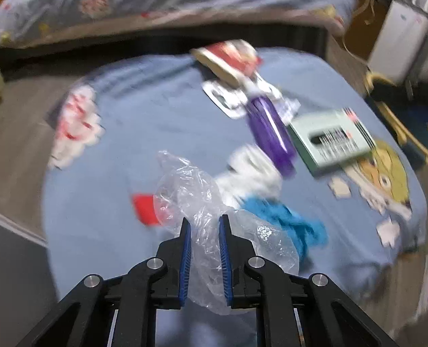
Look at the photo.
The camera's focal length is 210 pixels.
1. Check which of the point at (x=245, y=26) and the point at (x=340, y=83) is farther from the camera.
the point at (x=245, y=26)
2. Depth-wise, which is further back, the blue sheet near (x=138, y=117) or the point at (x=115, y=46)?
the point at (x=115, y=46)
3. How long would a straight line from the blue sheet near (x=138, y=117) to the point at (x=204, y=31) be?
48.7 cm
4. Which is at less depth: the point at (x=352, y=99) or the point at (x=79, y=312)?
the point at (x=79, y=312)
